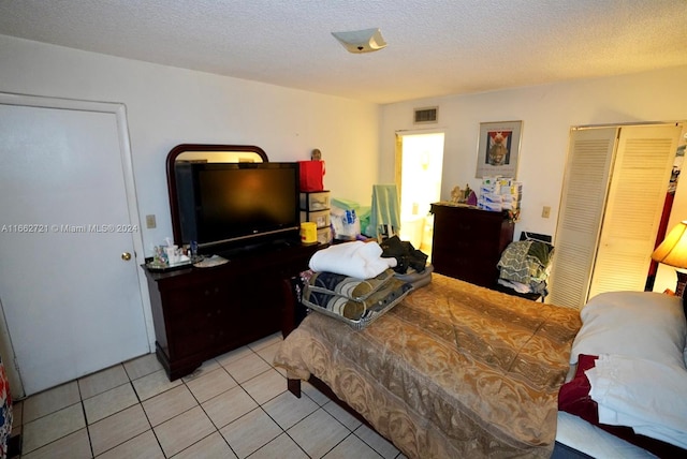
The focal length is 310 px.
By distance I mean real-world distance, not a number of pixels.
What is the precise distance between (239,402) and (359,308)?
117 cm

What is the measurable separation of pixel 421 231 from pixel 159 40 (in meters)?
3.97

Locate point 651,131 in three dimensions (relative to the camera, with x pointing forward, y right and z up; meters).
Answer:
(2.40, 2.41, 0.77)

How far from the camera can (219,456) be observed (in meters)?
1.70

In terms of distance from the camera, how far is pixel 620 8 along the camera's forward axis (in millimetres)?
1368

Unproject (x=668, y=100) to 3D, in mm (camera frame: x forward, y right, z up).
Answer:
(2285, 2420, 964)

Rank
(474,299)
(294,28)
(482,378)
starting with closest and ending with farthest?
1. (482,378)
2. (294,28)
3. (474,299)

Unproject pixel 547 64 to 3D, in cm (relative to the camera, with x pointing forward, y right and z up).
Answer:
(224, 149, 120)

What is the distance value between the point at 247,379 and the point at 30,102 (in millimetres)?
2286

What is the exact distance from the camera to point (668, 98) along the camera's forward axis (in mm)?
2285

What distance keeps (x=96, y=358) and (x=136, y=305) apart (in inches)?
18.2

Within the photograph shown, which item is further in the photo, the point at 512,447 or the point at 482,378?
the point at 482,378

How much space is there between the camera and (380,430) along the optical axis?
1460 mm

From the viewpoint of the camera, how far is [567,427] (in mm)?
1091

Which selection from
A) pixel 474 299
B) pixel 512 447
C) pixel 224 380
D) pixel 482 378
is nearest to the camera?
pixel 512 447

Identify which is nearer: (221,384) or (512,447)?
(512,447)

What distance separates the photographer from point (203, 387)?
2217mm

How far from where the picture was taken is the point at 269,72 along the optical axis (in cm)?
248

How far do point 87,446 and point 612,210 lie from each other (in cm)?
411

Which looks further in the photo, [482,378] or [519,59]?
[519,59]

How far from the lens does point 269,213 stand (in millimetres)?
2805

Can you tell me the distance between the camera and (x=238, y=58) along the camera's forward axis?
2131 millimetres

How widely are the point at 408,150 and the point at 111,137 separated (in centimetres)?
367
